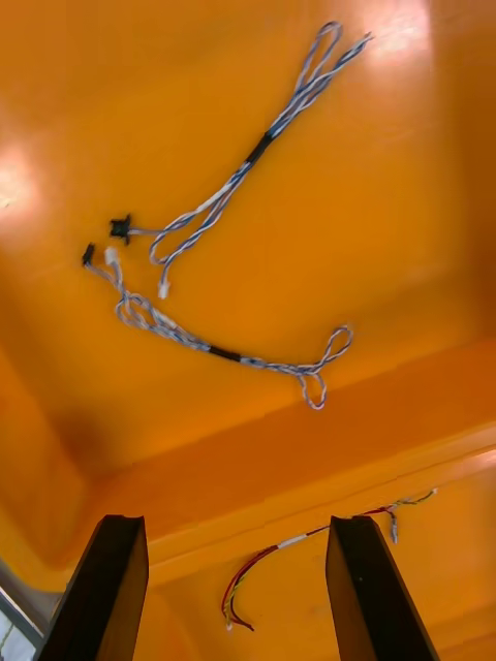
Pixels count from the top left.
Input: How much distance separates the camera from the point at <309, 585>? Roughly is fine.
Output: ~32 centimetres
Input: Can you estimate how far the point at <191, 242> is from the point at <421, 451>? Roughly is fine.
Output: ~16 centimetres
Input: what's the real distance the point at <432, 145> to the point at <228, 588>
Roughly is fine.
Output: ~33 centimetres
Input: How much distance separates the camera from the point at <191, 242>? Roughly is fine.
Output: ~21 centimetres
